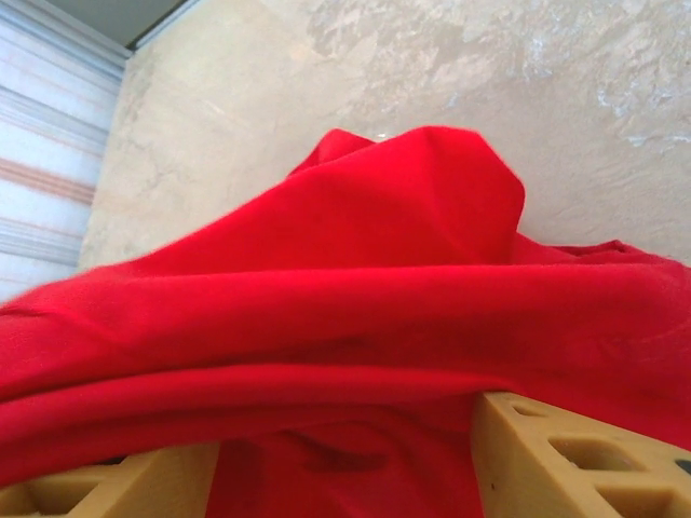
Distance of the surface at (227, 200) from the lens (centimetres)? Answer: roughly 41.2 cm
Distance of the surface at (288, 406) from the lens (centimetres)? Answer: roughly 7.9 cm
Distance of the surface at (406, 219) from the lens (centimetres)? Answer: roughly 11.2 cm
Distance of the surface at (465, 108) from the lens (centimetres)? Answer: roughly 26.4 cm
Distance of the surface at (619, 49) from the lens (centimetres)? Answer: roughly 21.4 cm
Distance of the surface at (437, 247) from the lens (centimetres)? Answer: roughly 11.6 cm
